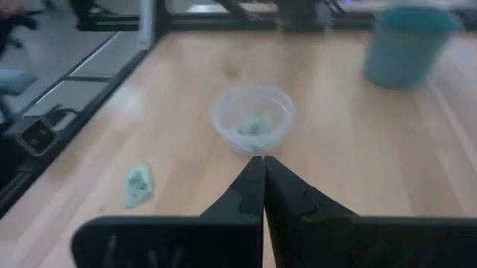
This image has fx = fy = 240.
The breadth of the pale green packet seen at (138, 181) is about 3.7 cm.
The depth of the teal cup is 38.9 cm.
